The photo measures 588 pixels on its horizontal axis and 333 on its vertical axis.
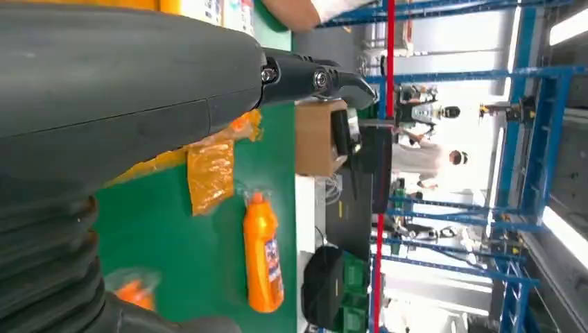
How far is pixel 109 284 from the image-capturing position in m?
0.37

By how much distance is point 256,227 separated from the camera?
1.985 ft
